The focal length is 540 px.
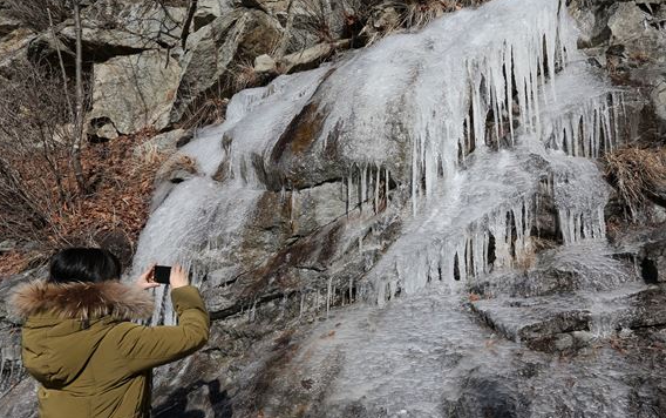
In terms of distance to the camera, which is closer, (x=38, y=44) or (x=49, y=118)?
(x=49, y=118)

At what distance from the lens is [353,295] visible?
5.23 metres

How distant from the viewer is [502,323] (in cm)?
402

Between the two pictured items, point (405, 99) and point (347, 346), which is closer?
point (347, 346)

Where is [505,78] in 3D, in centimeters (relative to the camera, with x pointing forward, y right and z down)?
(631, 200, -151)

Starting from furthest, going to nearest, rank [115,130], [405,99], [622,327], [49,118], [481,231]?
[115,130]
[49,118]
[405,99]
[481,231]
[622,327]

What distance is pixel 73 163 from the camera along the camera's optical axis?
8.80 metres

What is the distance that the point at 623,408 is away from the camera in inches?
122

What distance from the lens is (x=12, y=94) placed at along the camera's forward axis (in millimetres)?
8668

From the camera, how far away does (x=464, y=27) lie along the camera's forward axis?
714 cm

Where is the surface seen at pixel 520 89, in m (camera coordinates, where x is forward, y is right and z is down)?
(6.06, 2.08, -1.32)

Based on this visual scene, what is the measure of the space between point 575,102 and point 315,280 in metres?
3.32

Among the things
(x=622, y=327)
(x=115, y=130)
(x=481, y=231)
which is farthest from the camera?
(x=115, y=130)

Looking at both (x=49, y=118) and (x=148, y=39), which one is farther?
(x=148, y=39)

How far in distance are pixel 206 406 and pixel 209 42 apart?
780 cm

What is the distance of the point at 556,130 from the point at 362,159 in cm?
206

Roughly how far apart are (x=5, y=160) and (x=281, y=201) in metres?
4.45

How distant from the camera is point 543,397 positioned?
327 cm

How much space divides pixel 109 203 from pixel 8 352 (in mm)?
2962

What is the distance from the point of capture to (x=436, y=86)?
618 centimetres

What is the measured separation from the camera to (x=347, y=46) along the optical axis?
30.9 feet

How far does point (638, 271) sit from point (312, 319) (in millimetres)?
2790

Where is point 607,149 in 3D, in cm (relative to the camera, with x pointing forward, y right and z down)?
(550, 277, -60)
